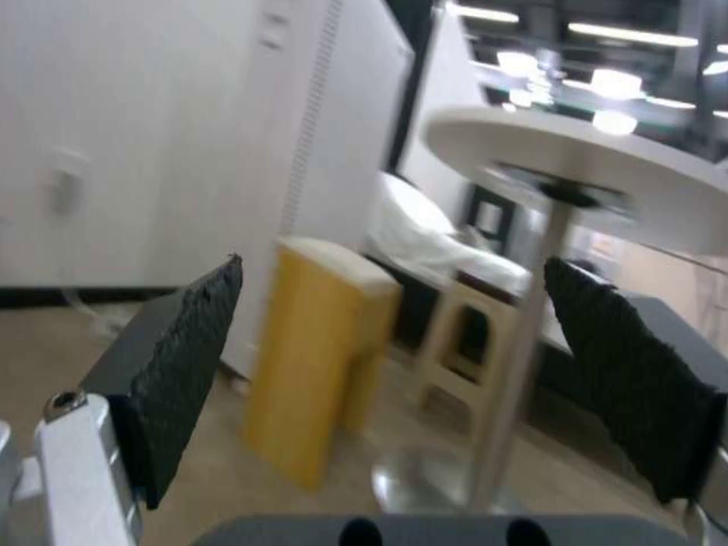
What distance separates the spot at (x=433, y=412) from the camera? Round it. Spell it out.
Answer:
one hundred fifty-eight centimetres
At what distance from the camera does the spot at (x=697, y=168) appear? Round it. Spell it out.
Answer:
fifty-seven centimetres
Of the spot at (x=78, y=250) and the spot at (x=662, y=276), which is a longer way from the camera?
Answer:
the spot at (x=662, y=276)
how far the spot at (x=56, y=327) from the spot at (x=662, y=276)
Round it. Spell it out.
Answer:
five hundred thirty-six centimetres
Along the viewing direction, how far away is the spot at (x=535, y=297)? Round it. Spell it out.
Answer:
ninety-four centimetres
